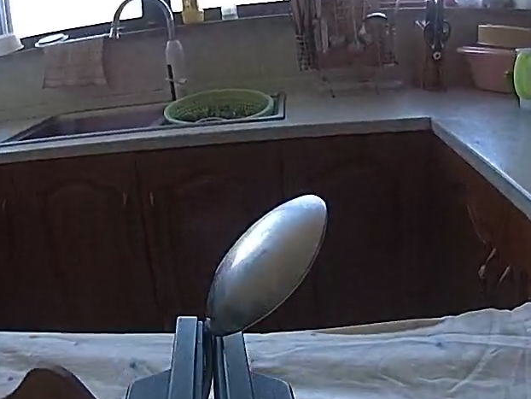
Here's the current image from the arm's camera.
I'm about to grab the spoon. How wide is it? About 1.8 cm
